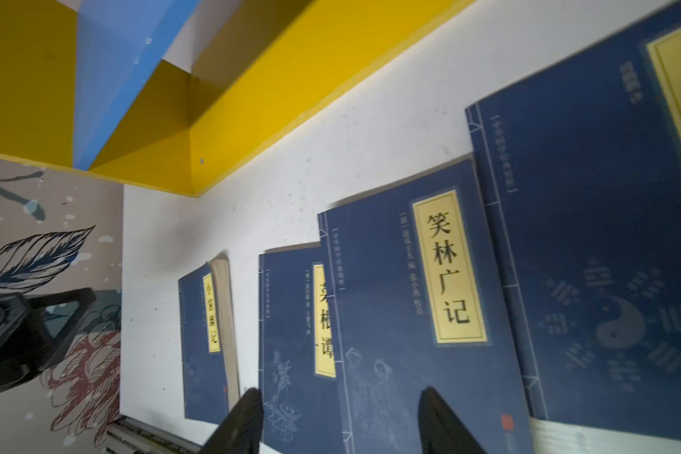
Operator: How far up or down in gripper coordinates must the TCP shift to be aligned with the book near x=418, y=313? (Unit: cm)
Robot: 4.1 centimetres down.
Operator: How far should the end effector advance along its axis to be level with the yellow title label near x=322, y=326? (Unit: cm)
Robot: 13.1 centimetres.
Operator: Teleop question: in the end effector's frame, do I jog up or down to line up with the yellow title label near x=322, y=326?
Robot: Down.
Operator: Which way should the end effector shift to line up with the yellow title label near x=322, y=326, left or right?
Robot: Left.
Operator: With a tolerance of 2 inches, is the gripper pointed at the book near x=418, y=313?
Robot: No.
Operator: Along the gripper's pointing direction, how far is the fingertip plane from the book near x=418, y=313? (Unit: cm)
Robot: 9.1 centimetres.
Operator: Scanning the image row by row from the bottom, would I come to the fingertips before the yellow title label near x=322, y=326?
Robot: Yes.
